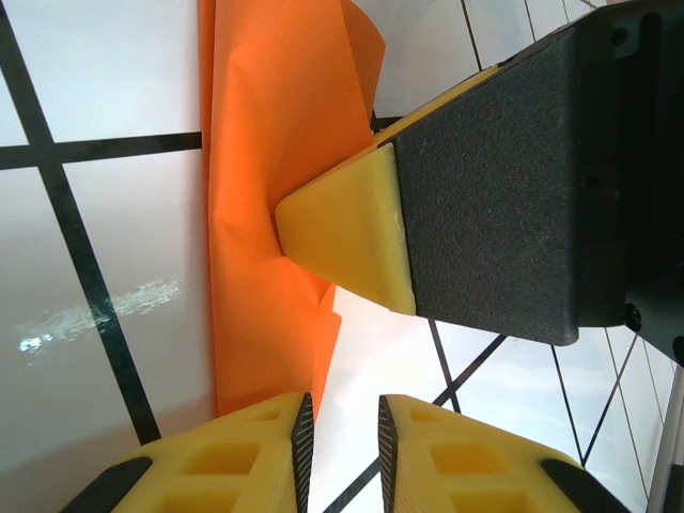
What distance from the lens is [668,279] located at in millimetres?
81

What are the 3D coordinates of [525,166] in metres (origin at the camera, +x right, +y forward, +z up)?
(0.033, 0.074, 0.016)

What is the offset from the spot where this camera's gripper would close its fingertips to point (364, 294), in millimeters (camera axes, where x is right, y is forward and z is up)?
(4, -2, 27)

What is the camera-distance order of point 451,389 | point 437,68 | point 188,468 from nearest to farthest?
point 188,468, point 451,389, point 437,68

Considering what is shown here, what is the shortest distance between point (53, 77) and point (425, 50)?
0.473 feet

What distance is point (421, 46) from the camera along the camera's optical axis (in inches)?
6.94

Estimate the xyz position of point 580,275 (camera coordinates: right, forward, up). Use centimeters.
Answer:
(4.9, 8.5, -0.3)

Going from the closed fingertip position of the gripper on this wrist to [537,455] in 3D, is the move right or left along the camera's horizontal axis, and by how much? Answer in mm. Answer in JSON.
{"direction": "right", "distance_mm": 29}

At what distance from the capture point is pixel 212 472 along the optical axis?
7.1cm

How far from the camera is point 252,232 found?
10.1cm

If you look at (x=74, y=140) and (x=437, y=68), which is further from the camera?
(x=437, y=68)

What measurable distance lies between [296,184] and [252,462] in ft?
0.220

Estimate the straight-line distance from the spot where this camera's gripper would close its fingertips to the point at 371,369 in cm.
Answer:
3.6

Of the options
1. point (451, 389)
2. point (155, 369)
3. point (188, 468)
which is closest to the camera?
point (188, 468)

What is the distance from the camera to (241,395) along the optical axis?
0.317ft

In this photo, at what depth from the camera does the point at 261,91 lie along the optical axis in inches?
4.10

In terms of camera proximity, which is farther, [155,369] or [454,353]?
[454,353]

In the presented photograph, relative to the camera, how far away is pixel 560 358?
0.771 feet

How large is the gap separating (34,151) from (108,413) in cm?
5.0

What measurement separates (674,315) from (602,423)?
234 millimetres

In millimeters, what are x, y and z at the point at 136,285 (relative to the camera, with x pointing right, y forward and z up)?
(-41, 85, -5)

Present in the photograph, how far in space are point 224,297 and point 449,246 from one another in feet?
0.166

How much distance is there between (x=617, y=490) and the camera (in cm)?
27.0

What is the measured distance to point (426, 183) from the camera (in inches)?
3.08

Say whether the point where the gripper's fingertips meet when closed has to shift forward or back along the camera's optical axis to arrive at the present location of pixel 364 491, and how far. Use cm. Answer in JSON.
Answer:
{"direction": "forward", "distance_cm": 2.6}

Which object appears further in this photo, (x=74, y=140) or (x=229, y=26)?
(x=229, y=26)

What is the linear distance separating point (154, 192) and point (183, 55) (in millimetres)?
35
